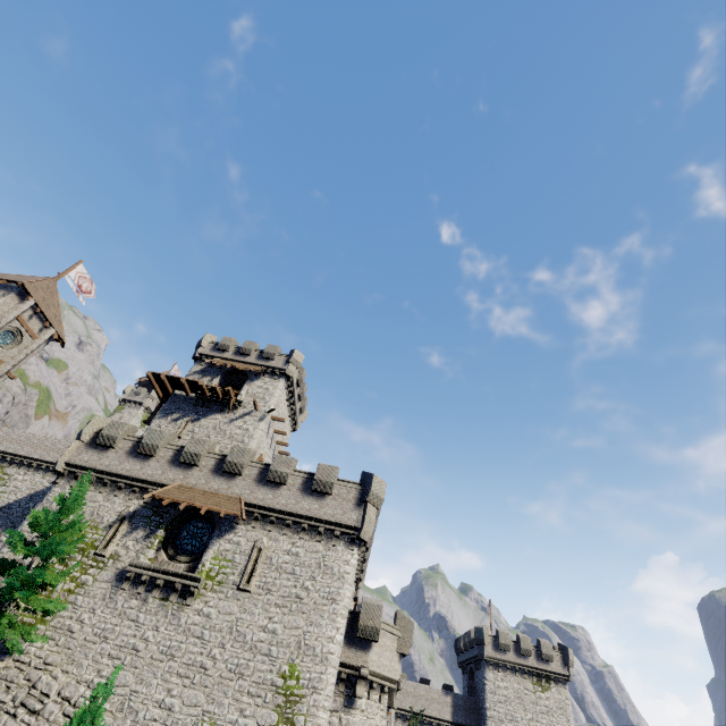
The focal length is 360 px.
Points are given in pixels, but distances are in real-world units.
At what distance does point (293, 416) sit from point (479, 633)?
35.4 m

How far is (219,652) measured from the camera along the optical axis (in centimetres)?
1772

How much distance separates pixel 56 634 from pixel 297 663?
11954 mm

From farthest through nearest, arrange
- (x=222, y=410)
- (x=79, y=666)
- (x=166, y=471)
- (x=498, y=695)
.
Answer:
1. (x=498, y=695)
2. (x=222, y=410)
3. (x=166, y=471)
4. (x=79, y=666)

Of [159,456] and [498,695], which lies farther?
[498,695]

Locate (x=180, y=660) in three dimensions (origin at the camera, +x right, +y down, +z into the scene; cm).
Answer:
(-874, 1429, 1742)

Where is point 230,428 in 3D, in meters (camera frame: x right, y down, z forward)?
(-11.99, 5.92, 32.94)

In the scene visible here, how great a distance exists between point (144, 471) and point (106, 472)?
7.72 ft

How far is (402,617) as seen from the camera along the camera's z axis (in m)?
24.2

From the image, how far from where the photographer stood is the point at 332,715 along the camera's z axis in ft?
65.1

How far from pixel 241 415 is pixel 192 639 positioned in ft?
60.4

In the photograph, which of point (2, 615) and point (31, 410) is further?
point (31, 410)

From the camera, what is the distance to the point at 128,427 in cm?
2538

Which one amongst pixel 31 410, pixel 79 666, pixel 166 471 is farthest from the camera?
pixel 31 410

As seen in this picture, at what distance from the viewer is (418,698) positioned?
42781 millimetres

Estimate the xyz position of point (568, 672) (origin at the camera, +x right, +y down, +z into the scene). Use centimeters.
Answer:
(2435, 3656, 4294)

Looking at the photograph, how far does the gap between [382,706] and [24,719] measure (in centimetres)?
1736

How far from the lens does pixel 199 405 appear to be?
3447 centimetres

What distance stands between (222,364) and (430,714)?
4629cm

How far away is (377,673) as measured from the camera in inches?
840

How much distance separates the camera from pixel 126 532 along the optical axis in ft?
69.7

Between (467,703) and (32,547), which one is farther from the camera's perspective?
(467,703)

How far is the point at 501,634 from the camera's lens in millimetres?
44719
